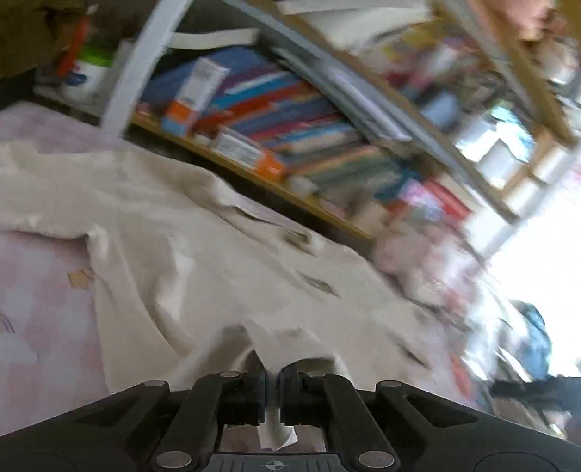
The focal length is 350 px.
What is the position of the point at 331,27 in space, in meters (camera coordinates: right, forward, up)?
(0.070, 0.486, 0.343)

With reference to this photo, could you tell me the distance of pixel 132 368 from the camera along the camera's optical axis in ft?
0.812

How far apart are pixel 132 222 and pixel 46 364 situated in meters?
0.222

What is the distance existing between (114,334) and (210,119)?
0.497m

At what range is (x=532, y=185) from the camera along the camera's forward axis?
78.6 centimetres

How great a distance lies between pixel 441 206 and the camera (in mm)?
853

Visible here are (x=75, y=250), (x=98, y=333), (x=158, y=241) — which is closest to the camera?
(x=98, y=333)

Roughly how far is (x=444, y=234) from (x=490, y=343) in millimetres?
338

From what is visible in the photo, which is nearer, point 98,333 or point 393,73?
point 98,333

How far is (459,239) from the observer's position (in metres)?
0.885

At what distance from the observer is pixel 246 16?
1.908 feet

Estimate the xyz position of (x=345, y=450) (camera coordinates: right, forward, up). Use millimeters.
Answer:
(12, 59, -42)

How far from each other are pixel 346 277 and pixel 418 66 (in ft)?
1.495

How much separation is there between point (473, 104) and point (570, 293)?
5.598 ft

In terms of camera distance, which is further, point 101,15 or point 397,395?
point 101,15

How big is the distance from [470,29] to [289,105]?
0.420 metres

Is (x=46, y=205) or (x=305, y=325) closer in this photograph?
(x=46, y=205)

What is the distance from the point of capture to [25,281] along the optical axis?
24.0 cm

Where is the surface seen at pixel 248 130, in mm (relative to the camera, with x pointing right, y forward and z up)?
(-83, 673, 215)

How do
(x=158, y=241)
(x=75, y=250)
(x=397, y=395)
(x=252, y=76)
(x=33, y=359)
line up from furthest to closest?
(x=252, y=76) → (x=158, y=241) → (x=75, y=250) → (x=33, y=359) → (x=397, y=395)

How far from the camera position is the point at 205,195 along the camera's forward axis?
516mm

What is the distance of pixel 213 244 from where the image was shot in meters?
0.463

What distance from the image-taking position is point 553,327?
5.286 feet
